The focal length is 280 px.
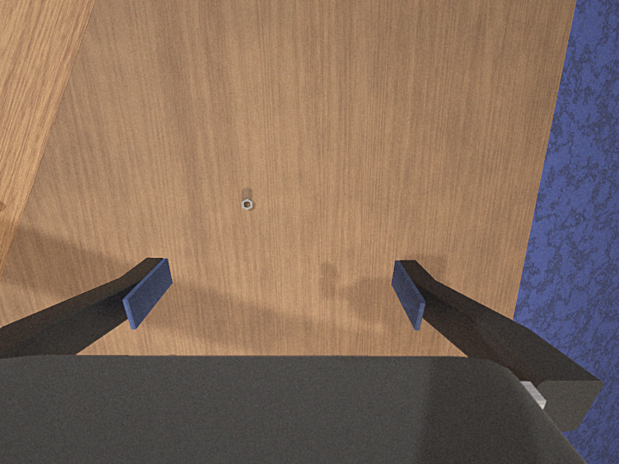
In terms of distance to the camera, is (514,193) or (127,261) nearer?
(127,261)

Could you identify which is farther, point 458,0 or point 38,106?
point 458,0

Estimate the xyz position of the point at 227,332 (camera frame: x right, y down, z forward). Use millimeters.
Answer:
(-116, 141, 391)

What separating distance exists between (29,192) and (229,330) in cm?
27.3

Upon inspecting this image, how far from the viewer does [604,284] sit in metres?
1.754

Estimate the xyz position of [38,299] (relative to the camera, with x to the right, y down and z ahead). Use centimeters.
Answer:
(-30.5, 7.6, 31.2)

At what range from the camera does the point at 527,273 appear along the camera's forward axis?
1.504 metres

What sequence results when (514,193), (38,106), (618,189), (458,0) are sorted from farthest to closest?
(618,189)
(514,193)
(458,0)
(38,106)

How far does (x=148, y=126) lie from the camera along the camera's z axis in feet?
0.992

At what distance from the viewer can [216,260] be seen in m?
0.361

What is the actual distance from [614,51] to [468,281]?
166.6 centimetres

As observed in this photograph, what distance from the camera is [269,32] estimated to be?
31.4 cm

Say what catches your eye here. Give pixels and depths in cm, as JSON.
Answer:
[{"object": "nut", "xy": [248, 207], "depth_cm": 35.0}]

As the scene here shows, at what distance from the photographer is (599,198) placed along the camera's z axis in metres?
1.529

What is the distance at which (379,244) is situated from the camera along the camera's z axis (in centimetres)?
43.0

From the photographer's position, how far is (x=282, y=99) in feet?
1.103

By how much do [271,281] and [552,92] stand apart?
54.9cm

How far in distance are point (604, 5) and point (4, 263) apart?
2.122 metres
